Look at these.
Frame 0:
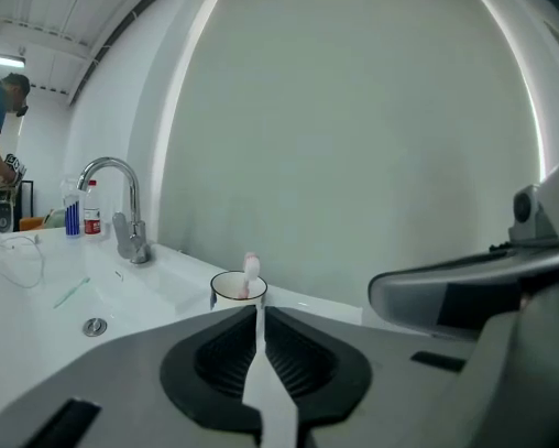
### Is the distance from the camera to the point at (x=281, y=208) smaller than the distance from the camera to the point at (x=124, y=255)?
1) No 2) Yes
1)

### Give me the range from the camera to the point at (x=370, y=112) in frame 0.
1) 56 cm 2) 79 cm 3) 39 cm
3)

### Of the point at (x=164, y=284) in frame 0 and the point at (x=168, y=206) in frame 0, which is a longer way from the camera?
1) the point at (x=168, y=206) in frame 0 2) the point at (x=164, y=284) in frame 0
1)

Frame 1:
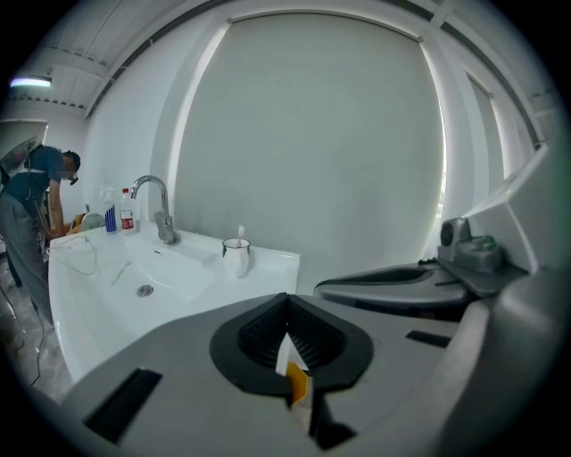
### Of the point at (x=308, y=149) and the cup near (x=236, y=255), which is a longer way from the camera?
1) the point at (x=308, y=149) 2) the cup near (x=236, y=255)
1)

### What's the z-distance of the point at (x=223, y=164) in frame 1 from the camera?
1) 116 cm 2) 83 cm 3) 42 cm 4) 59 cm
4)

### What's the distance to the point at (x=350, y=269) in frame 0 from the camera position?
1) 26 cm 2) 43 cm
2)

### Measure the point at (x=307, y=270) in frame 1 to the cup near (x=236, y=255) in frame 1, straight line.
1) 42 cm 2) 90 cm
1)

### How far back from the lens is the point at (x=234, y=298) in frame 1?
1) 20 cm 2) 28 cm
2)

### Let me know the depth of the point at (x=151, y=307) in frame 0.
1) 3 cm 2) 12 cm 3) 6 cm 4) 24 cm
4)

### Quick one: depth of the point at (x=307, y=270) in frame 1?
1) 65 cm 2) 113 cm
1)

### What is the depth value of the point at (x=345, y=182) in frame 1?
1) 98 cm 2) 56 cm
2)

